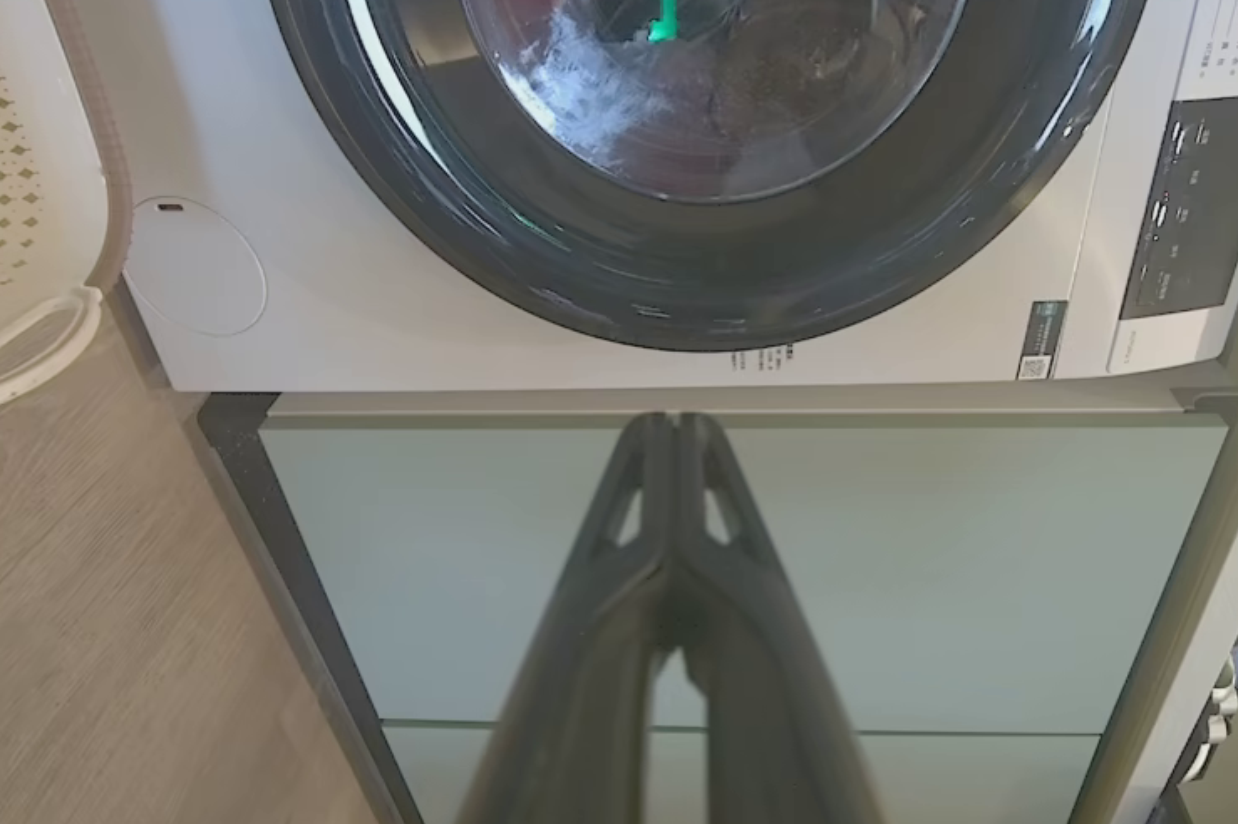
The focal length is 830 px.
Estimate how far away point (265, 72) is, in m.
0.524
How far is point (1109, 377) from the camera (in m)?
0.637
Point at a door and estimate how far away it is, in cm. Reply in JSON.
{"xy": [701, 280], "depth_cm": 54.2}
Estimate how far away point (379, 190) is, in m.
0.511
